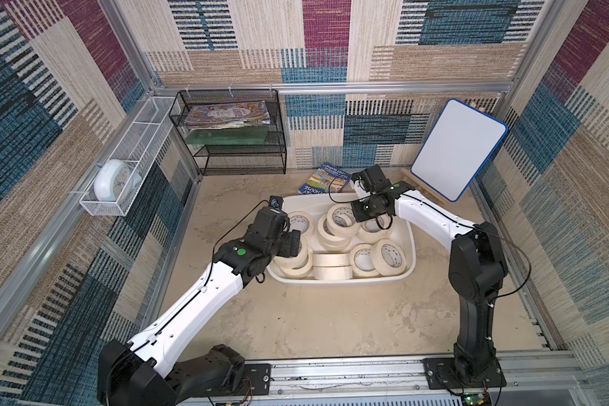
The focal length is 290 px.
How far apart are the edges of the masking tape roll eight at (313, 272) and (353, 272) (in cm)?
11.7
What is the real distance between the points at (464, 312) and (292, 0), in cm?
88.0
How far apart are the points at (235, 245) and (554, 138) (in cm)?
91.3
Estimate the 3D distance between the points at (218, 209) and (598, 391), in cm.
125.4
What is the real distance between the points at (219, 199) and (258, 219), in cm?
63.0
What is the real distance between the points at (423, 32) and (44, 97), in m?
0.950
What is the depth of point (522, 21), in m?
0.837
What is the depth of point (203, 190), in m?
1.202
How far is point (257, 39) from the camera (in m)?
0.852
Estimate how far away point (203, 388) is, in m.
0.566
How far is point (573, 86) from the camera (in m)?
0.757
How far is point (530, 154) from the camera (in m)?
0.927
